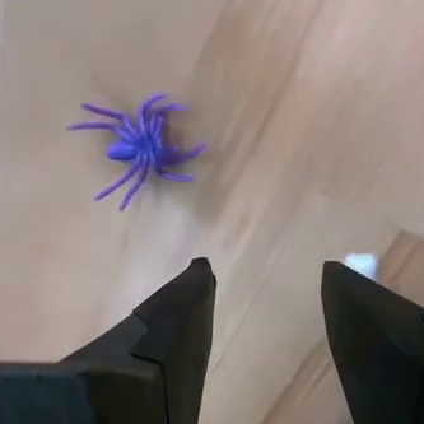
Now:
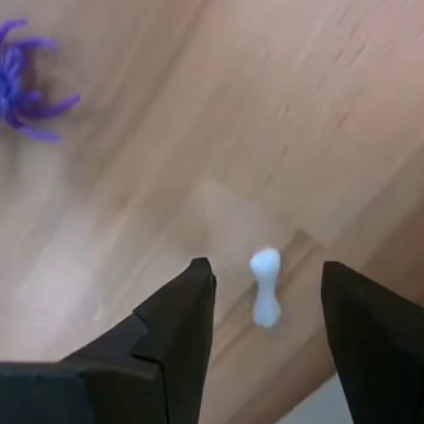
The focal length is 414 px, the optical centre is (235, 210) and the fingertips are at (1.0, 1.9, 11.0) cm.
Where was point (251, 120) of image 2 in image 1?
[347, 137]
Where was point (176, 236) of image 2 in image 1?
[289, 245]
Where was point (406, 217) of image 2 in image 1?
out of view
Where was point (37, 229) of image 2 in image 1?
[179, 252]
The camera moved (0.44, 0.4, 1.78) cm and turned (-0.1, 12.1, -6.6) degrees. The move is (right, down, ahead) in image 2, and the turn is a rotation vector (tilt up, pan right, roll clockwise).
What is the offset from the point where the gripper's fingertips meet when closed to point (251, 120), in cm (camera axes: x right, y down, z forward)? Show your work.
Same point in image 1: (347, 137)
Lens distortion: small
Without the rotation = (347, 137) rotated by (0.1, -12.1, 6.6) degrees = (264, 147)
Disparity in y = 147 - 120 = 27 px
Pixels from centre = 147 - 210 = -63 px
Depth = (focal length · move down - pixels from centre · move ahead) / disparity = (414 · 0.4 - (-63) · 1.78) / 27 = (165.6 - (-112.14)) / 27 = 277.74 / 27 = 10.3 cm
Right of the camera = (x - centre x) · depth / focal length = (251 - 235) · 10.3 / 414 = 0.4 cm
Down from the camera = (y - centre y) · depth / focal length = (120 - 210) · 10.3 / 414 = -2.2 cm
From the fingertips = (right, down, depth) - fingertips = (0.4, -2.2, 10.3) - (1.0, 1.9, 11.0) = (-0.6, -4.1, -0.7) cm
If I closed now, would that point be between the fingertips? no
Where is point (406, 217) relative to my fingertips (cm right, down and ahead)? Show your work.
Same point in image 1: out of view, so can't triangulate
Depth ≈ 11.8 cm
Right of the camera = (x - centre x) · depth / focal length = (406 - 235) · 11.8 / 414 = 4.9 cm
Down from the camera = (y - centre y) · depth / focal length = (217 - 210) · 11.8 / 414 = 0.2 cm
From the fingertips = (right, down, depth) - fingertips = (4.9, 0.2, 11.8) - (1.0, 1.9, 11.0) = (3.9, -1.7, 0.8) cm
If I closed now, would that point be between the fingertips? maybe
